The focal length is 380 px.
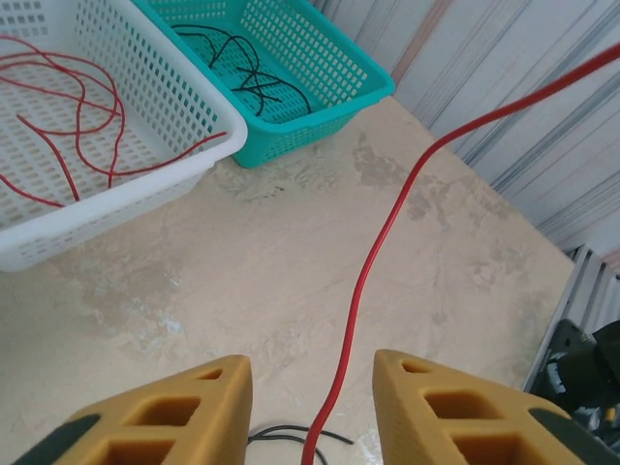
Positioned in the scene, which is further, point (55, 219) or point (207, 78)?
point (207, 78)

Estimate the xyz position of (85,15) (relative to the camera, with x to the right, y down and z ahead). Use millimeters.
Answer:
(-260, -252, 440)

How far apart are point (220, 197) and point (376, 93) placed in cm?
24.3

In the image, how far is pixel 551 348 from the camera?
0.495 metres

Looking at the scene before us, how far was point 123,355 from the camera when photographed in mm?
314

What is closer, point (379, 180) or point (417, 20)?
point (379, 180)

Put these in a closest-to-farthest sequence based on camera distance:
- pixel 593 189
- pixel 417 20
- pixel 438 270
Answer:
pixel 438 270 → pixel 593 189 → pixel 417 20

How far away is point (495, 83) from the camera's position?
65.7cm

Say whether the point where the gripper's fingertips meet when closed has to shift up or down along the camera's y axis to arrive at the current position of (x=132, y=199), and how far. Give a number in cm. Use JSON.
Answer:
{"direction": "up", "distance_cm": 5.8}

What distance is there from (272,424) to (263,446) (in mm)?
18

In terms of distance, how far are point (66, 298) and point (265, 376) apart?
187 millimetres

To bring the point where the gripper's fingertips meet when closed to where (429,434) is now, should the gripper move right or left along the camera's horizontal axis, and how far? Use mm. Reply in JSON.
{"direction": "right", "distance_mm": 18}

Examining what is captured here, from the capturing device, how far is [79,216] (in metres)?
0.258

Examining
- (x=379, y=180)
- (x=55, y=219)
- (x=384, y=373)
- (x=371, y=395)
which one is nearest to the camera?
(x=384, y=373)

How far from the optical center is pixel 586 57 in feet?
1.848

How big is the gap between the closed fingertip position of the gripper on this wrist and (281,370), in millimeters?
280

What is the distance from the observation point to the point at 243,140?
0.356 meters

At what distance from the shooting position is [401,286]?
0.466m

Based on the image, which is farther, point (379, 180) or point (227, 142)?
point (379, 180)

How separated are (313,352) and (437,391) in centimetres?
32.0

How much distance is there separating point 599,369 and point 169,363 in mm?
444

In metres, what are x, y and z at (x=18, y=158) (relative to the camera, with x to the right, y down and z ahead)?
(-0.284, -0.071, 0.369)

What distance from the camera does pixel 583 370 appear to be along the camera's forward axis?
1.375ft

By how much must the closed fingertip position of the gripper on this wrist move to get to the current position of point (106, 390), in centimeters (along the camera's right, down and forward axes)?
(-15.9, 9.3, 20.2)

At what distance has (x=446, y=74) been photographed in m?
0.705

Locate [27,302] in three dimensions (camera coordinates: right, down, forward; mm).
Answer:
(-231, 60, 310)

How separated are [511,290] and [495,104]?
13.46 inches
